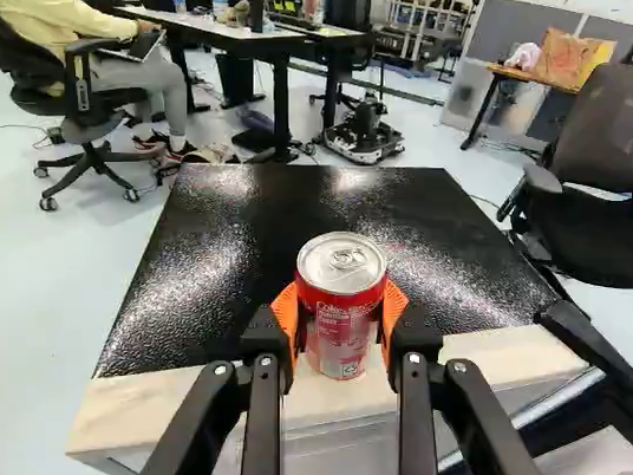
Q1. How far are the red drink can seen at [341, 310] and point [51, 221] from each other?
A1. 1.912 m or so.

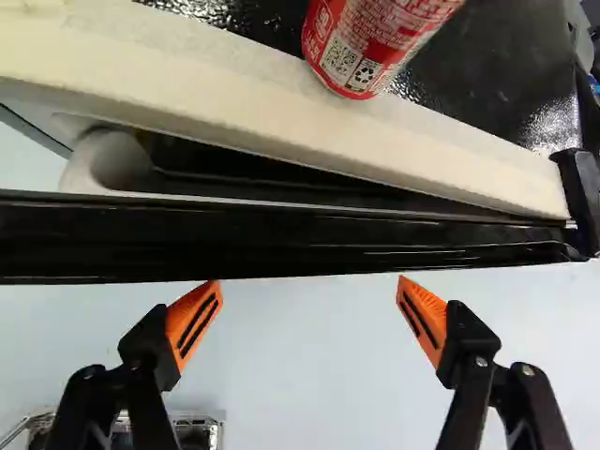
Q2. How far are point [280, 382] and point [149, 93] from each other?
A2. 1.023 m or so.

